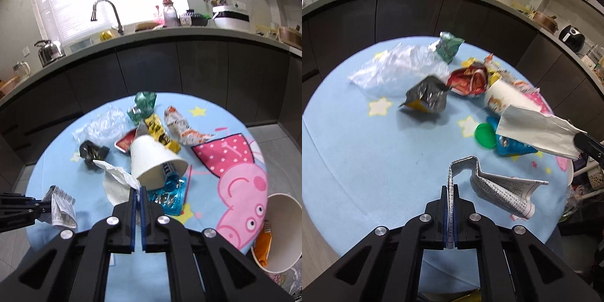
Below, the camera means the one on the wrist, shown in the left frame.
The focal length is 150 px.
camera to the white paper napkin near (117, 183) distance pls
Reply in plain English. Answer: About 146 mm.
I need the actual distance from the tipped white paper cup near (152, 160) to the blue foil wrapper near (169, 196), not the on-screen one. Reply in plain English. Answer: Just about 60 mm.
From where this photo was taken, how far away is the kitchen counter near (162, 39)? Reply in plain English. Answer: Roughly 646 mm from the viewpoint.
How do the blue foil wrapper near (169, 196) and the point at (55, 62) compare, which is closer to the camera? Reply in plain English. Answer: Looks like the blue foil wrapper near (169, 196).
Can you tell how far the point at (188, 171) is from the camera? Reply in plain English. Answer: Around 248 mm.
